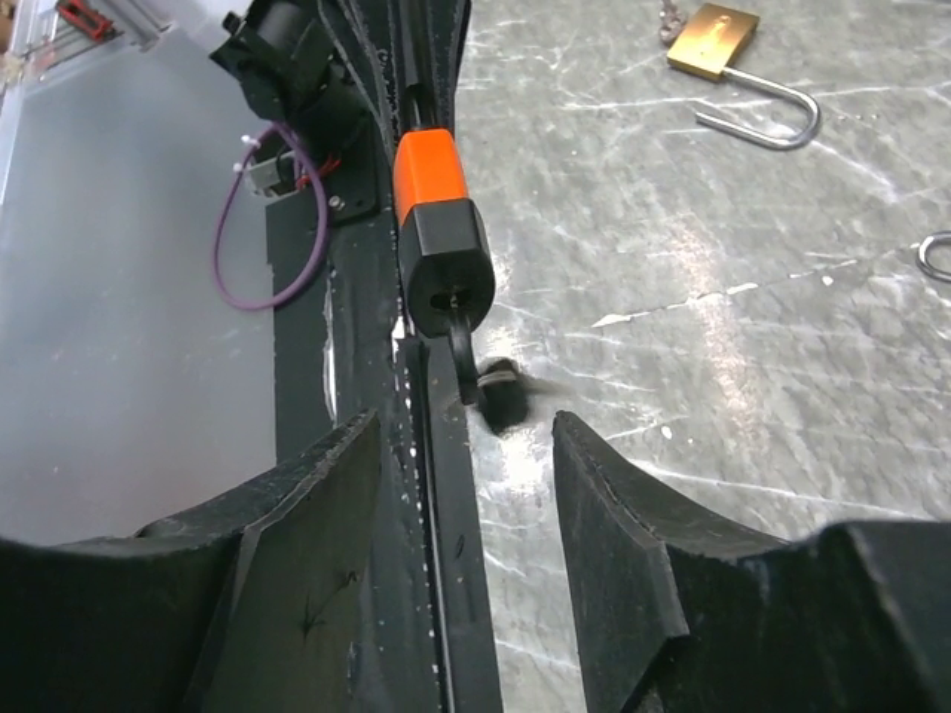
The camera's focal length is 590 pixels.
Operator: After a 20 cm push forward along its pointing axis, is the end effector still shy of the small brass padlock near [718, 33]?
[A] No [B] Yes
Robot: B
Operator: Measure the sideways offset of the small brass padlock near [718, 33] from the jaws.
[A] right by 18 cm [B] left by 18 cm
Robot: A
